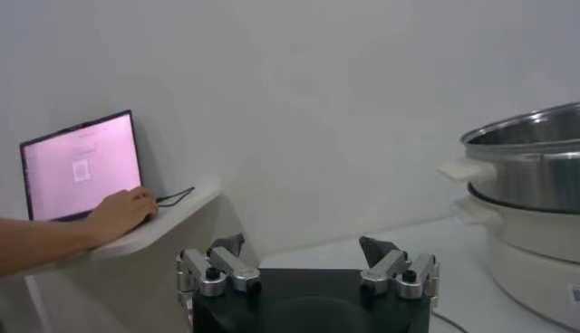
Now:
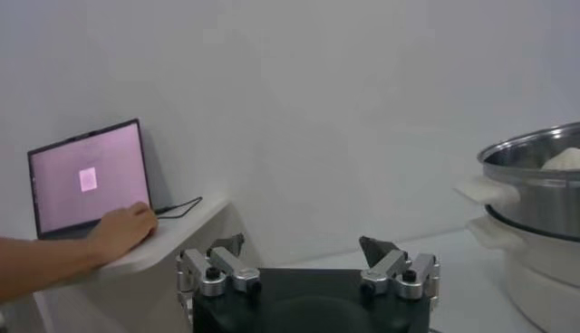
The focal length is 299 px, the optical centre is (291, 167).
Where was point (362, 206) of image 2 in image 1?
[352, 195]
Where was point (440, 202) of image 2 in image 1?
[429, 189]
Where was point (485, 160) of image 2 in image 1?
[467, 142]
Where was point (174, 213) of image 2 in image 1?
[167, 202]
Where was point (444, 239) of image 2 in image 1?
[432, 225]
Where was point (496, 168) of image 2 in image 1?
[475, 148]
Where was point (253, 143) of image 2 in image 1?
[245, 133]
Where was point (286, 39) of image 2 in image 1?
[277, 30]
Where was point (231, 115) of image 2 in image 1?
[223, 105]
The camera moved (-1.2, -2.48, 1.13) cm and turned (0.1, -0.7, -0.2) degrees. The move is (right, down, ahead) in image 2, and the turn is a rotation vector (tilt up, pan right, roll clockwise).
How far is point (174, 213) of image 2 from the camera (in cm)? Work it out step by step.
Same point in image 1: (167, 202)
Lens distortion: small
Without the rotation = (167, 202) rotated by (-0.1, 0.7, 0.2) degrees = (171, 202)
Parallax in y = 202 - 213 = -11 px
Pixels from centre = 202 - 167 = 35 px
Depth = (focal length * move down - pixels from centre * move ahead) / parallax = (299 * (-2.48) - 35 * 1.13) / (-11) = (-741.52 - 39.55) / (-11) = -781.07 / (-11) = 71.0 cm
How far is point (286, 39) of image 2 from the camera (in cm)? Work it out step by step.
Same point in image 1: (277, 30)
Lens distortion: small
Without the rotation = (277, 30) rotated by (-0.1, 0.7, 0.2) degrees = (281, 31)
Parallax in y = 31 - 39 = -8 px, too small to triangulate
Estimated depth ~ 66.9 cm
